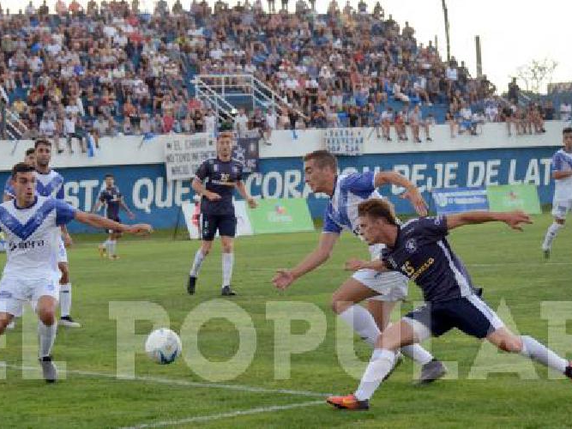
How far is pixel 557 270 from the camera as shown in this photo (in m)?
21.6

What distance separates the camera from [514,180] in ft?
179

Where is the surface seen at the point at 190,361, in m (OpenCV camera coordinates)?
(-0.96, 1.48, 13.24)

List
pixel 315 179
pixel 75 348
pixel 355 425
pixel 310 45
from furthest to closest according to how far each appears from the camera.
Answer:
pixel 310 45 → pixel 75 348 → pixel 315 179 → pixel 355 425

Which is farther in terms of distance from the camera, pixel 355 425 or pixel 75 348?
pixel 75 348

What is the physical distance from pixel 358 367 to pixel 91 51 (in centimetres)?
3695

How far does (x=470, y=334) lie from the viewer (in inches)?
399

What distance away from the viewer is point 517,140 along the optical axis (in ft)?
179

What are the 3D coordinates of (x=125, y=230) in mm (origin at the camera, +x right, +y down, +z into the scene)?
(-1466, 145, 12016)

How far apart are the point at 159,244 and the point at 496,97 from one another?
25.7 meters

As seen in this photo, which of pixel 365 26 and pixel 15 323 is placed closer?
pixel 15 323

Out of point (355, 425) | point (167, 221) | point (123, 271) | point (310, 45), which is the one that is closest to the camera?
point (355, 425)

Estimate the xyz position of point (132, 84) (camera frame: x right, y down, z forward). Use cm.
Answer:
(-553, -468, 4738)

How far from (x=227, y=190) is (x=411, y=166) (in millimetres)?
30175

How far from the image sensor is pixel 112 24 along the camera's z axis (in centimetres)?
5016

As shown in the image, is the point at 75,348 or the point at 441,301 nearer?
the point at 441,301

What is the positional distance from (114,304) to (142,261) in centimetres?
1028

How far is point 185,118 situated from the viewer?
4688cm

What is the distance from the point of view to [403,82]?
56.4 meters

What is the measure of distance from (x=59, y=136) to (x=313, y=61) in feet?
48.4

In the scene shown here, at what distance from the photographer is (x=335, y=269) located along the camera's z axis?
25.0m

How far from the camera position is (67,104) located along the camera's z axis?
1777 inches

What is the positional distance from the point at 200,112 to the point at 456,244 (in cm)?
1812
